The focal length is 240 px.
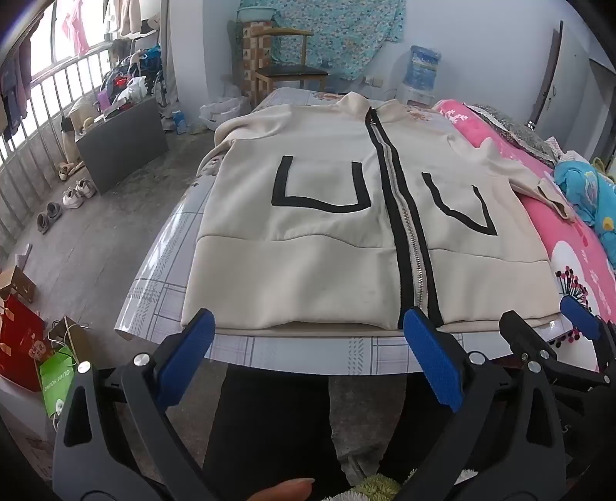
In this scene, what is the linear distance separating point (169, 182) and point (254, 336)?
117.1 centimetres

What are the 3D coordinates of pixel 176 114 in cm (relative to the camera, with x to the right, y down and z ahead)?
(-95.7, -93.9, 130.6)

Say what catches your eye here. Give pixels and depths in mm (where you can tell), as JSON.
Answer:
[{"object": "cream zip jacket", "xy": [327, 215], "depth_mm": 255}, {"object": "table", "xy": [292, 353], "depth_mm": 175}, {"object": "grey box", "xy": [119, 142], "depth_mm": 904}, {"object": "water dispenser", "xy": [419, 69]}, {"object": "wooden chair", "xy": [283, 69], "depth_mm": 1215}]

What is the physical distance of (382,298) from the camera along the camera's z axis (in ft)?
0.642

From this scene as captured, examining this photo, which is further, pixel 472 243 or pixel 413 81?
pixel 413 81

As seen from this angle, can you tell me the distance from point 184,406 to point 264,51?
212.4 cm

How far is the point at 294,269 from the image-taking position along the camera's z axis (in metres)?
0.209

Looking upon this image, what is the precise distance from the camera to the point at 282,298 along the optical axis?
7.50 inches

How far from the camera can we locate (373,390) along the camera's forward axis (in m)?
0.563

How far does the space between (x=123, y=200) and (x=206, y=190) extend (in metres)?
1.088

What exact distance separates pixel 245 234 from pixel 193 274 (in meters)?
0.066

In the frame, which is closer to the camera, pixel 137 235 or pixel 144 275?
pixel 144 275

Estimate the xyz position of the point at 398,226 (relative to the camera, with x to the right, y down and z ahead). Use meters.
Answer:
(0.099, -0.022, 0.253)

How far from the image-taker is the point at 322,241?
0.750ft

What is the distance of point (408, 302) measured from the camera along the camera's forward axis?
0.200 m

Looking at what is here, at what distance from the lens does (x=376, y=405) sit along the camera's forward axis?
0.534 metres

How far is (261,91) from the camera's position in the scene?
141.7 centimetres
